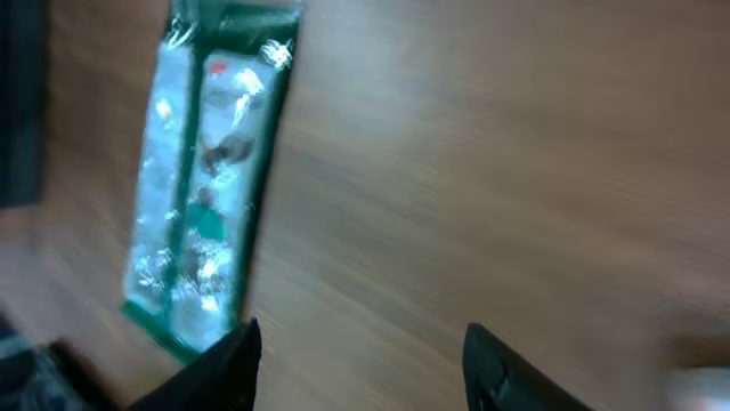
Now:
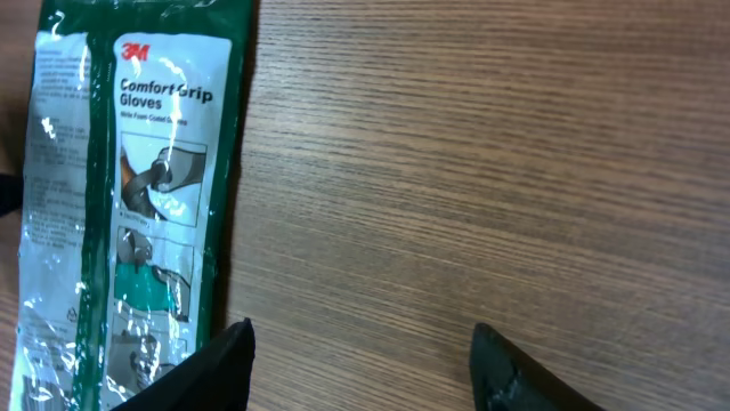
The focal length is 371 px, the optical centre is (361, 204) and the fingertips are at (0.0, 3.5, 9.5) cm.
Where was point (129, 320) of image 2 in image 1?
[198, 241]
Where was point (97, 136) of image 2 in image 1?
[189, 119]
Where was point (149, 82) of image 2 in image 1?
[222, 91]
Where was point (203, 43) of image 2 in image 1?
[257, 69]
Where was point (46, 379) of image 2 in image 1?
[145, 270]
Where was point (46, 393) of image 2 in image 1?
[146, 279]
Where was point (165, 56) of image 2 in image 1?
[234, 74]
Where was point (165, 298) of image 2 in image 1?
[219, 231]
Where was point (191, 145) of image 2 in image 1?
[243, 137]
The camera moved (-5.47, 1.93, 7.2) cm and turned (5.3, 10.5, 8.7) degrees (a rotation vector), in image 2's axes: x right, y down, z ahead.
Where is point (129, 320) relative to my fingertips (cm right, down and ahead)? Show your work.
Match in image 1: (198, 241)
Lens distortion: small, but the shift is too small to rely on once the turn is undone
Estimated depth ≈ 18.8 cm
Right of the camera = (x - centre x) * depth / focal length = (129 - 361) * 18.8 / 371 = -11.8 cm
Down from the camera = (y - centre y) * depth / focal length = (320 - 204) * 18.8 / 371 = 5.9 cm
Offset = (right, down, depth) - fingertips = (-11.8, 5.9, 18.8) - (0.0, 3.5, 9.5) = (-11.8, 2.4, 9.3) cm
Between the fingers? no
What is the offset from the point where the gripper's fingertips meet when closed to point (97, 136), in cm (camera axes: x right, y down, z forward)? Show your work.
Match in image 1: (189, 119)
Lens distortion: small
Corrected for the turn = (189, 119) rotated by (-5.3, -10.5, -8.7) degrees = (91, 182)
Parallax in y = 182 - 136 = 46 px
Pixels from centre = 182 - 204 = -22 px
Depth = (focal length * move down - pixels from centre * move ahead) / parallax = (371 * 1.93 - (-22) * 7.2) / 46 = (716.03 - (-158.4)) / 46 = 874.43 / 46 = 19.0 cm
Right of the camera ≈ -13.7 cm
Down from the camera ≈ -3.5 cm
Offset = (right, down, depth) - fingertips = (-13.7, -3.5, 19.0) - (0.0, 3.5, 9.5) = (-13.7, -7.0, 9.5) cm
Between the fingers? no
